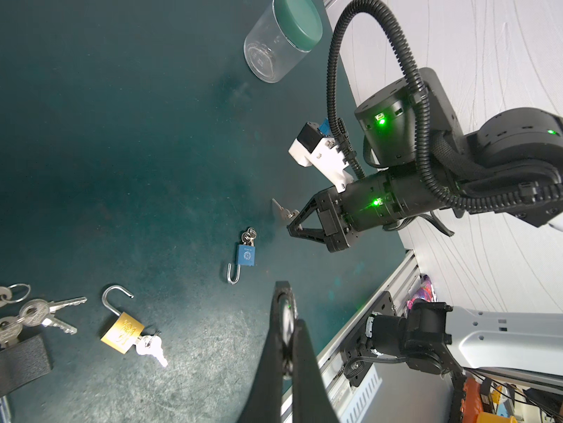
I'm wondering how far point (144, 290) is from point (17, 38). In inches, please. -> 9.7 inches
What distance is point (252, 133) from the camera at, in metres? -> 0.374 metres
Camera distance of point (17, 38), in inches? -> 8.3 inches
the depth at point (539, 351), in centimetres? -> 27.6 centimetres
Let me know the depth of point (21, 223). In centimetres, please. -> 19.5 centimetres
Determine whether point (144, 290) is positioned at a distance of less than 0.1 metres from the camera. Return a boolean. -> false
